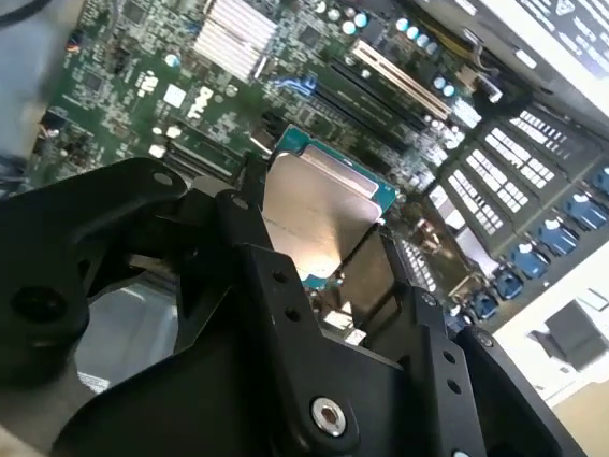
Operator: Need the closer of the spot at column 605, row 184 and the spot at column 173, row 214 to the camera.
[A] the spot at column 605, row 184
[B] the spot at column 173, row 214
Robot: [B]
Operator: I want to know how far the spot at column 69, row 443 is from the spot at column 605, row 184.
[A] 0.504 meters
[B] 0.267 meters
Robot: [B]
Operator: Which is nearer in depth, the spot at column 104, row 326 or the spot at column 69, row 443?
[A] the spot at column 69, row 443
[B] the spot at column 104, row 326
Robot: [A]
